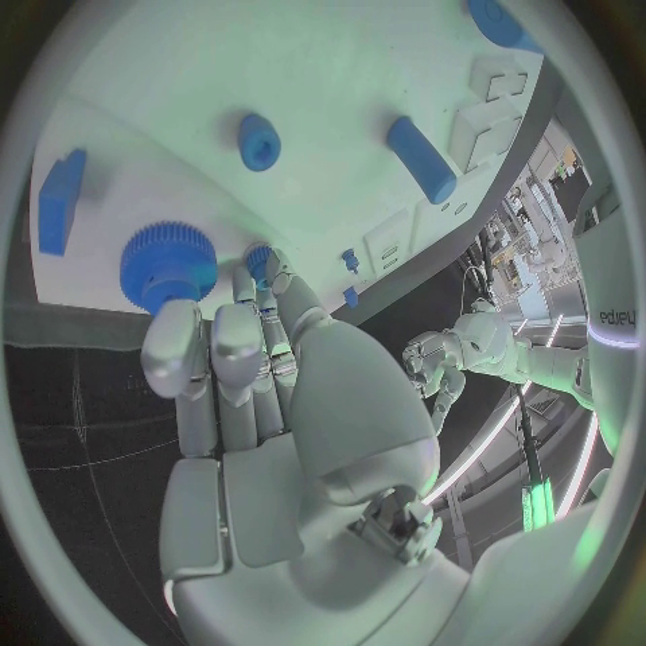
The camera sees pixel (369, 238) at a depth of 17.2 centimetres.
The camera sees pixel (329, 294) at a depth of 26.8 centimetres.
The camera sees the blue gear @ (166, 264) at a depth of 7.2 centimetres.
